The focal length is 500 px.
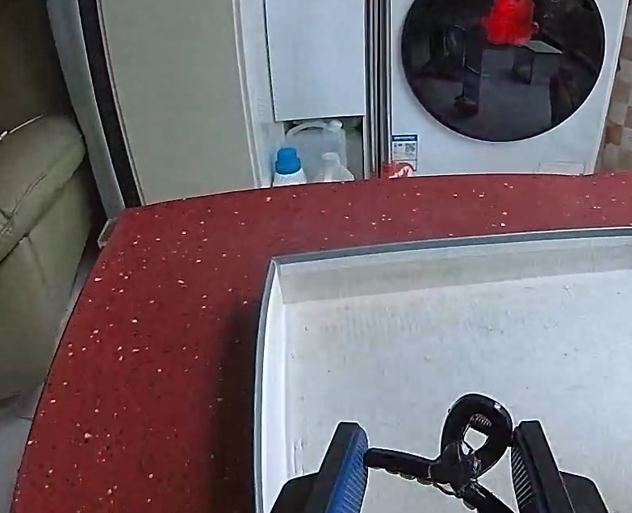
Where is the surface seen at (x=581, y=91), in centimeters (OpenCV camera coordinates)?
(64.1, -43.8, 108.1)

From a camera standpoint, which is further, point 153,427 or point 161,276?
point 161,276

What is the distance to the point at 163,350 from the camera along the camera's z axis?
0.296m

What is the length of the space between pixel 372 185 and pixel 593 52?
0.962 m

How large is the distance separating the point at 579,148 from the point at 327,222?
1081 millimetres

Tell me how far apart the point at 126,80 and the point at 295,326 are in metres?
0.762

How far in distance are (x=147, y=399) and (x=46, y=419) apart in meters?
0.072

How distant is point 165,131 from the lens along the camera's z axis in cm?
91.9

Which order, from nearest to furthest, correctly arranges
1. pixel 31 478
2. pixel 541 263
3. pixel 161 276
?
pixel 31 478, pixel 541 263, pixel 161 276

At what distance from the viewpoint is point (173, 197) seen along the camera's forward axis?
1.011 metres

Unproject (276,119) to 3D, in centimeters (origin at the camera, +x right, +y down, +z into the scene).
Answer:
(-10.9, -34.0, 121.9)

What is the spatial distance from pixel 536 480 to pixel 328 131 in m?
1.218

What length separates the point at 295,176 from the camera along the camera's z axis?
115.7 centimetres

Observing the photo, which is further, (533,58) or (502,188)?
(533,58)

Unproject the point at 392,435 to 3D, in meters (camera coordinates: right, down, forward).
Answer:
(0.034, 0.085, 0.224)

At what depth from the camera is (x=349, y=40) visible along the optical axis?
109.5cm

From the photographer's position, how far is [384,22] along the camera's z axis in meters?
0.881

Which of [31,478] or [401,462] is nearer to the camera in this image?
[401,462]

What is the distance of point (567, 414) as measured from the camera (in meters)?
0.214

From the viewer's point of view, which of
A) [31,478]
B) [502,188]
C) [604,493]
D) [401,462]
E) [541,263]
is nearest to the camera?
[401,462]

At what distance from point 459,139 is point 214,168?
0.613 m

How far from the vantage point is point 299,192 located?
1.383 ft

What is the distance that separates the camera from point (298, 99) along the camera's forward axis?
3.921ft
